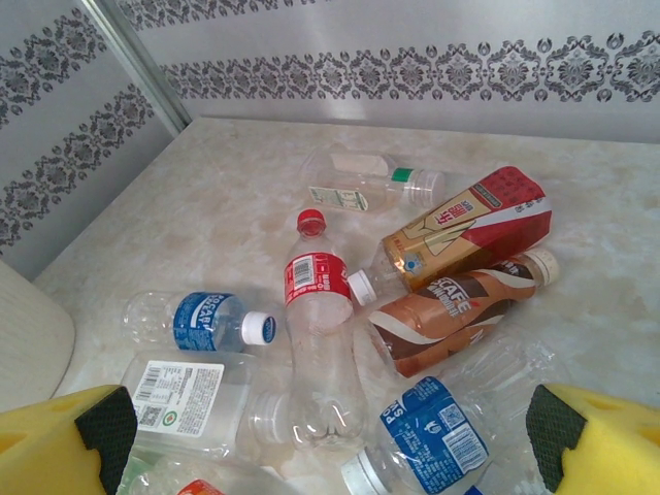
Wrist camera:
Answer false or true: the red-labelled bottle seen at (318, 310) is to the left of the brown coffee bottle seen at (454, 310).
True.
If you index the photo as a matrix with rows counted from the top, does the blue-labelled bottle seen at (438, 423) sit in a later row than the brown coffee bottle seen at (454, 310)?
Yes.
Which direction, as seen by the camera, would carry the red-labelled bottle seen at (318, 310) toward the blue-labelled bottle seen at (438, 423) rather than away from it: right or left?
Right.
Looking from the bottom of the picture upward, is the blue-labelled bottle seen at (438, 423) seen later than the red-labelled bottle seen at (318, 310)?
No.
